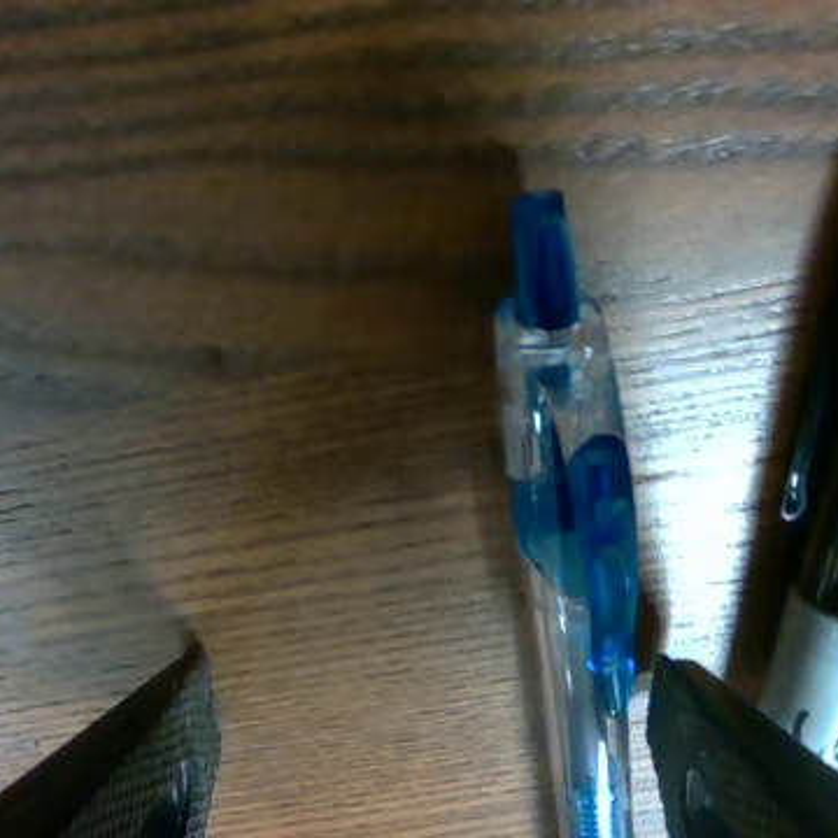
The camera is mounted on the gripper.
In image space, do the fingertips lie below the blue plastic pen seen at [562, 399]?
yes
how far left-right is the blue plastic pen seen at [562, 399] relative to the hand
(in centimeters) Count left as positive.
-1.1
